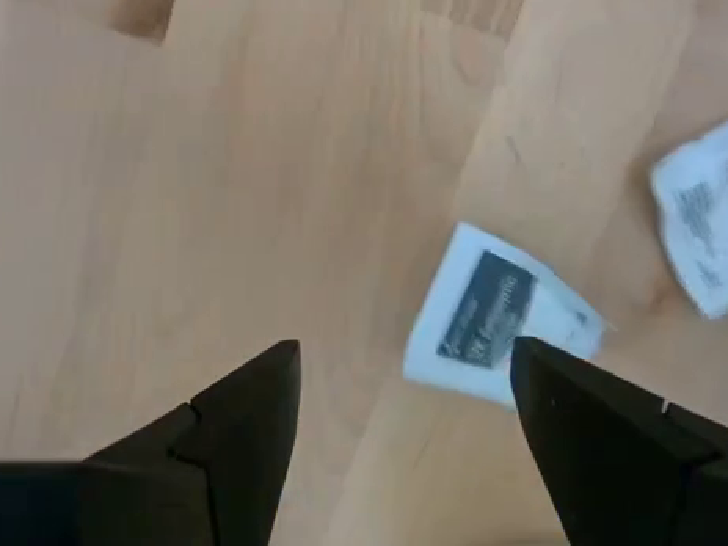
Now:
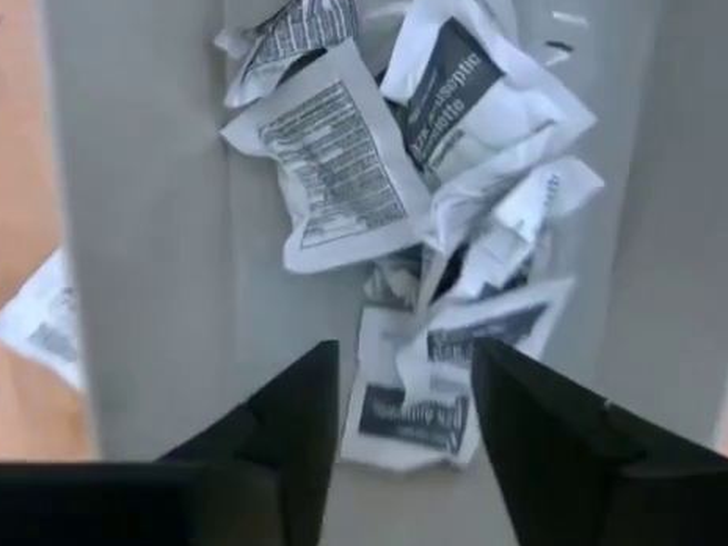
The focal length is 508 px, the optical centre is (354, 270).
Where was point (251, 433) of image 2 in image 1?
on the gripper
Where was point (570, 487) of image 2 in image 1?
on the gripper
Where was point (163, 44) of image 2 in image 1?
out of view
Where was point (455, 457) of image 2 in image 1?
out of view
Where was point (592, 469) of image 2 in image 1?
on the gripper
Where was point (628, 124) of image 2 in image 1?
out of view
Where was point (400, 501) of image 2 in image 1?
out of view
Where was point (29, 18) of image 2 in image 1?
out of view
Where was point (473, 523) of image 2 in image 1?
out of view
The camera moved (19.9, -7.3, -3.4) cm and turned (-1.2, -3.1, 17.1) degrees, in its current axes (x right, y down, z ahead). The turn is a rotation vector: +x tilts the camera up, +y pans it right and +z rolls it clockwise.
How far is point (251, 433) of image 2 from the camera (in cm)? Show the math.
Match in image 1: it moves with the camera, so can't triangulate
Depth ≈ 6.4 cm
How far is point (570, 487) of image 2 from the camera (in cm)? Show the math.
Match in image 1: it moves with the camera, so can't triangulate
Depth ≈ 6.6 cm
